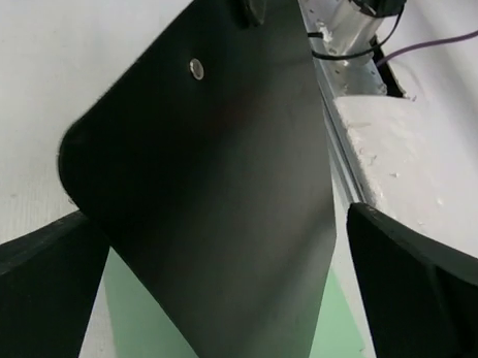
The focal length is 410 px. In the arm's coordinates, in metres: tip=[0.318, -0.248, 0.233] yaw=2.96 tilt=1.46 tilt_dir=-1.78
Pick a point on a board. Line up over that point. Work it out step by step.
Board: pixel (211, 174)
Going straight down, the gripper lands at: (223, 222)
Offset right in the image ≈ -0.008 m
Offset up in the image ≈ 0.013 m
Image right, in the arm's axes = (cos(yaw), sin(yaw)) = (cos(2.96), sin(2.96)) = (-0.984, 0.181)
Image up, in the arm's axes = (-sin(yaw), cos(yaw)) = (-0.181, -0.984)
Move = offset right × image right + offset up × image up = -0.008 × (-0.984, 0.181) + 0.013 × (-0.181, -0.984) = (0.006, -0.014) m
Goal = tip + move = (0.318, -0.248) + (0.006, -0.014) = (0.324, -0.262) m
Distance to move = √(0.006² + (-0.014)²) = 0.015 m
Lined up already (within 0.02 m)? 0.015 < 0.02, so yes
